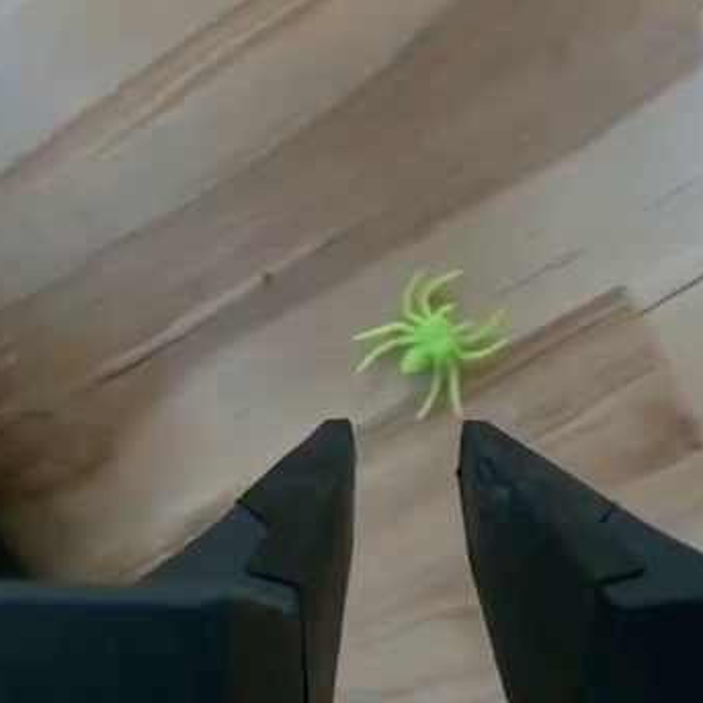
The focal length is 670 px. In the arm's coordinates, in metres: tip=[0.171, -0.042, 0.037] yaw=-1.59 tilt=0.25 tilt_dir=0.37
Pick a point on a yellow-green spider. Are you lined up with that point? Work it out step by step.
Yellow-green spider: pixel (441, 345)
Where the gripper would land: (415, 391)
Error right in the image ≈ 0.007 m
Error up in the image ≈ 0.011 m
Image right, in the arm's axes = (cos(yaw), sin(yaw)) = (cos(-1.59), sin(-1.59)) = (-0.019, -1.000)
Image up, in the arm's axes = (-sin(yaw), cos(yaw)) = (1.000, -0.019)
Move = error right × image right + error up × image up = 0.007 × (-0.019, -1.000) + 0.011 × (1.000, -0.019) = (0.011, -0.007) m
New position = tip + move = (0.171, -0.042) + (0.011, -0.007) = (0.182, -0.049) m
Length of the move = √(0.011² + (-0.007)²) = 0.013 m
Lined up (within 0.02 m)? 0.013 < 0.02, so yes
